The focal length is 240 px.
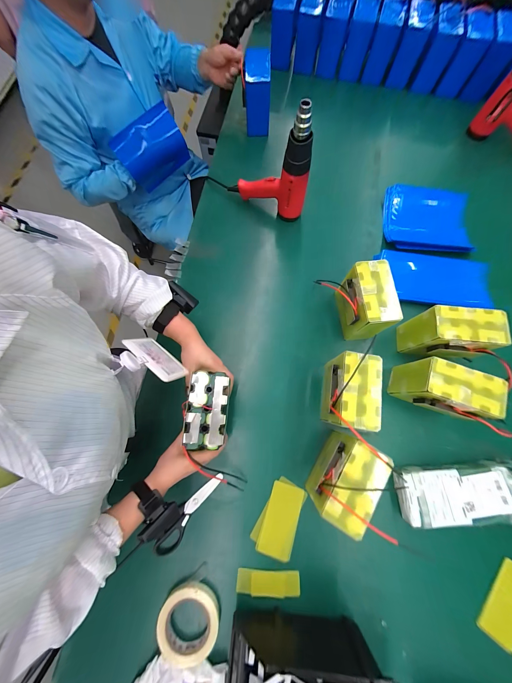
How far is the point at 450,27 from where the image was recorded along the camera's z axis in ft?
2.372

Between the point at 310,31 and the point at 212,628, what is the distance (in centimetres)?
170.6

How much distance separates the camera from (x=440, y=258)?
642 millimetres

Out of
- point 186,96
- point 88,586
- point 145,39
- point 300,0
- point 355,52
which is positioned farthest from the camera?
point 186,96

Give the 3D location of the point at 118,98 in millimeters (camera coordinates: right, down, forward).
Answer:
(-388, -686, 656)

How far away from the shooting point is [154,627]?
1.581 feet

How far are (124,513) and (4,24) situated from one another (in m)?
1.258

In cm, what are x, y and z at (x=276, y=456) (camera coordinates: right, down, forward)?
(5.0, 27.1, 56.4)

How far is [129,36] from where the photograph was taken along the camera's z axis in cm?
62.9

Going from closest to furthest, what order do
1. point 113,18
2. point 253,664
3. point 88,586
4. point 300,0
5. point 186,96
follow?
1. point 88,586
2. point 253,664
3. point 113,18
4. point 300,0
5. point 186,96

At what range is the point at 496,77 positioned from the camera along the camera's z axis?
80.0 centimetres

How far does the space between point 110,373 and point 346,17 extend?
132.5 centimetres

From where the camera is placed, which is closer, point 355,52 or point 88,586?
point 88,586

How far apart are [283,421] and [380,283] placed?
387 millimetres

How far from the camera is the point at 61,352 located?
243mm

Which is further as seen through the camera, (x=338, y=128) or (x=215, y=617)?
(x=338, y=128)

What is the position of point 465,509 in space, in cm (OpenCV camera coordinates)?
(42.0, 33.4, 47.9)

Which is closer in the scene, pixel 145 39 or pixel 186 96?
pixel 145 39

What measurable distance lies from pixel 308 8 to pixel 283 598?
164.7 cm

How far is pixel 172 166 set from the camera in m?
0.824

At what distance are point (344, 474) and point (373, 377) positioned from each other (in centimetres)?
18.1

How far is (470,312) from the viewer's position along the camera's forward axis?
1.583 ft

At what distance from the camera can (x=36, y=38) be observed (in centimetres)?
53.7
